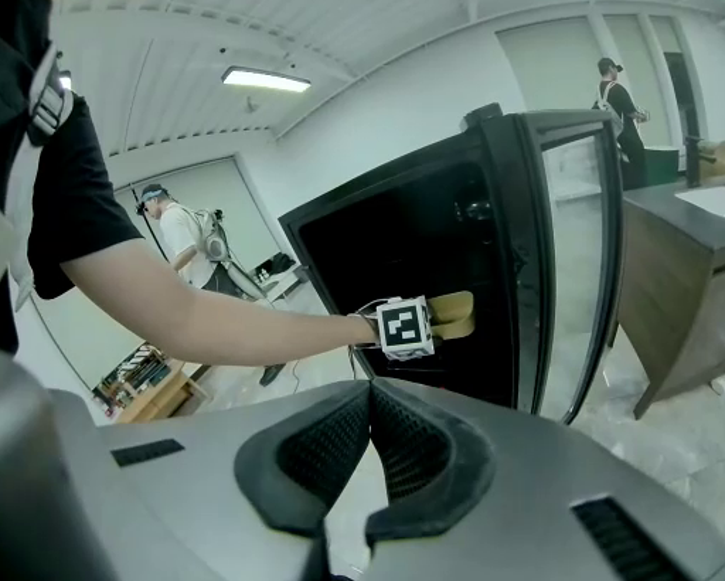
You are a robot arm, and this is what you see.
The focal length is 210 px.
At which pixel can you see a fridge, and how far away, in cm? If it isn't there, say 'None'.

(405,254), 42.1 cm

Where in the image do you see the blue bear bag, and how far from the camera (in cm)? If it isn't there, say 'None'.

None

